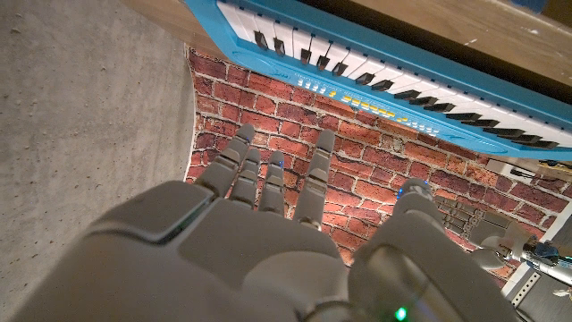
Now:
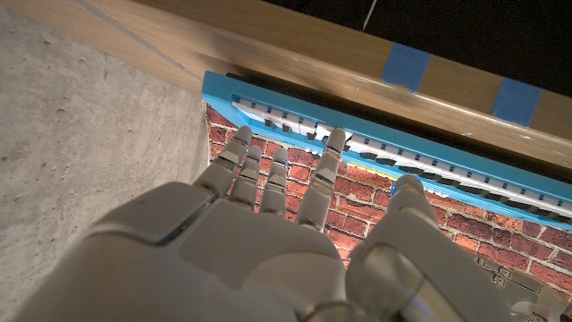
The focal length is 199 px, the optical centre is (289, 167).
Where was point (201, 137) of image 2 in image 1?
[185, 87]
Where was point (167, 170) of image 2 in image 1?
[150, 120]
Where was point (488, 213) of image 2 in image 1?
[468, 168]
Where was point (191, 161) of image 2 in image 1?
[176, 114]
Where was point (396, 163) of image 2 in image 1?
[392, 85]
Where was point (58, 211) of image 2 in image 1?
[33, 152]
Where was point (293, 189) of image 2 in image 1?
[284, 146]
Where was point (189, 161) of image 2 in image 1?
[174, 113]
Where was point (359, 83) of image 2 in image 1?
out of view
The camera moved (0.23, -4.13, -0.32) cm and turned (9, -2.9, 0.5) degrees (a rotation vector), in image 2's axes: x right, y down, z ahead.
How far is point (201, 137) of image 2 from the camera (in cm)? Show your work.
Match in image 1: (185, 87)
Lens distortion: small, but non-square pixels can throw off triangulation
Depth: about 84.7 cm
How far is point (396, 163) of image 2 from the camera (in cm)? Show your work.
Match in image 1: (392, 85)
Lens distortion: small, but non-square pixels can throw off triangulation
Depth: about 20.8 cm
